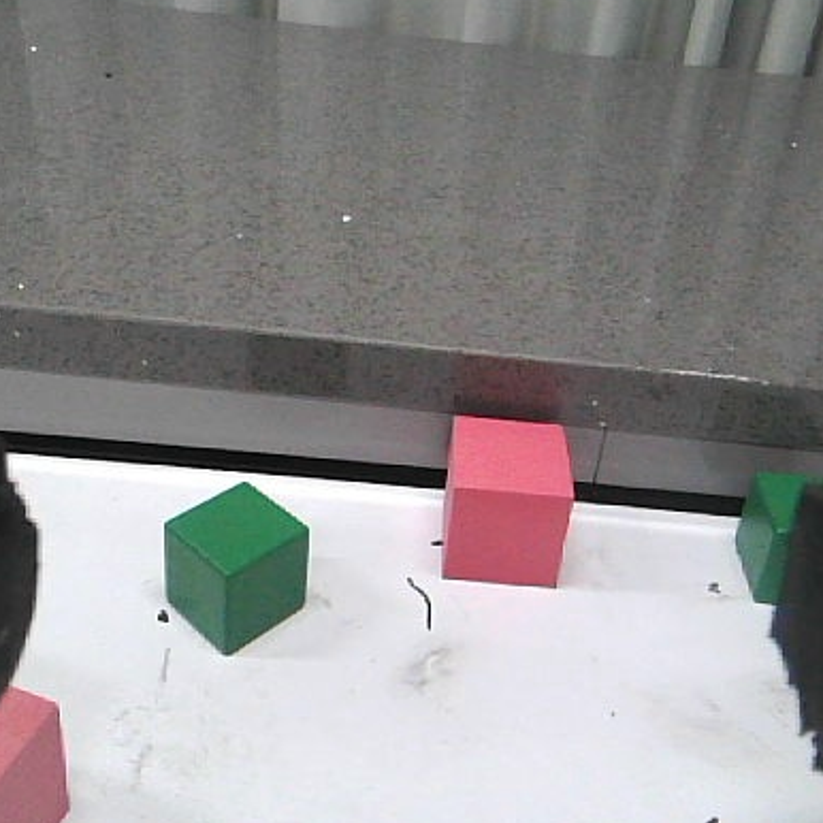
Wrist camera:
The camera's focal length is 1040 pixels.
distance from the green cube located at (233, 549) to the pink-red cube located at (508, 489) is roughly 0.13 meters
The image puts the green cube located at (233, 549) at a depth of 0.47 meters.
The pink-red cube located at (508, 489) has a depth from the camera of 0.51 meters.
